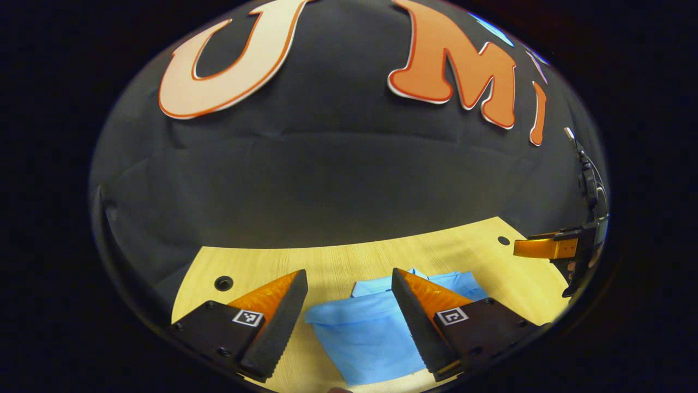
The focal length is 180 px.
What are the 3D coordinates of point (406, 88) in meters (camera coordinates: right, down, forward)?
(0.088, -0.192, 0.200)

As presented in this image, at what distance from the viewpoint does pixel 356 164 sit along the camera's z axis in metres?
0.284

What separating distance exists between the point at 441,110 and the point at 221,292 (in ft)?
2.014

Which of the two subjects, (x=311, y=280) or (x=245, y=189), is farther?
(x=311, y=280)

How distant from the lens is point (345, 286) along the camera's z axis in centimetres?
32.8

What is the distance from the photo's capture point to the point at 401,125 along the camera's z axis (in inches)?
9.79

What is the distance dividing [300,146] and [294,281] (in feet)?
0.701

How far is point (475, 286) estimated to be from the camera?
273mm

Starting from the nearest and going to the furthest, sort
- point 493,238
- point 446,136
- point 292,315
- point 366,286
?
1. point 292,315
2. point 446,136
3. point 366,286
4. point 493,238

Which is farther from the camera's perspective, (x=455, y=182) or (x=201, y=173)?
(x=455, y=182)

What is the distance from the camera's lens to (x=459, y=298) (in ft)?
0.256

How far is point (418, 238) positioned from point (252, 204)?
42.9 centimetres

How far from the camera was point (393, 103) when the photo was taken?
0.222 meters

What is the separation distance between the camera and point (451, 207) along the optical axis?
408 millimetres

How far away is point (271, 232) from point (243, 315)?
328 millimetres

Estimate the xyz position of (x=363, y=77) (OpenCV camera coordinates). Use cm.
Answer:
(2.3, -20.1, 19.1)

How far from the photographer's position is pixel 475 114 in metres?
0.240

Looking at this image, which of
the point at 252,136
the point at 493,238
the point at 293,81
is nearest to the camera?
the point at 293,81

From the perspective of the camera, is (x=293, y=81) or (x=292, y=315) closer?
(x=292, y=315)

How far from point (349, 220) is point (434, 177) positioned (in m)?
0.210

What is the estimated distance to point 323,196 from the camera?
12.52 inches

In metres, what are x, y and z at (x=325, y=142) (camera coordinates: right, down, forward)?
(-0.034, -0.102, 0.252)

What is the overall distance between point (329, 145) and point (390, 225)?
0.262 metres
